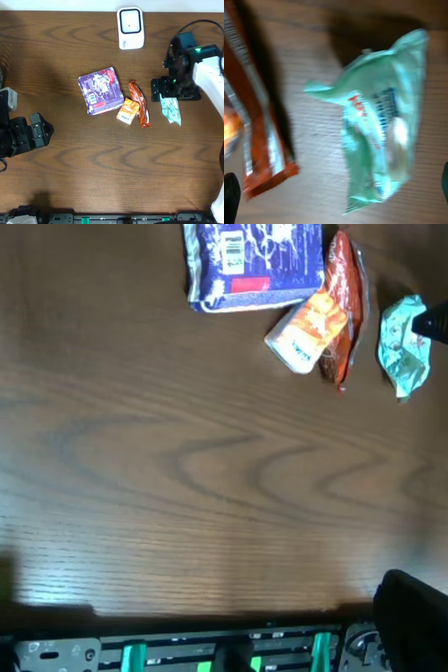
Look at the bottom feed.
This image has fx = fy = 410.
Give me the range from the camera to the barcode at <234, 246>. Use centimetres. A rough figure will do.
34 centimetres
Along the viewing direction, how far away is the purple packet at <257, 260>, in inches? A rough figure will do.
14 inches
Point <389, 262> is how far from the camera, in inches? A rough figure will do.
20 inches
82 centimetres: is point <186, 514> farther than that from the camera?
nope
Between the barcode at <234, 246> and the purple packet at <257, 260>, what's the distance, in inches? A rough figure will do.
1 inch
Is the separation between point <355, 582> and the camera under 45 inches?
yep
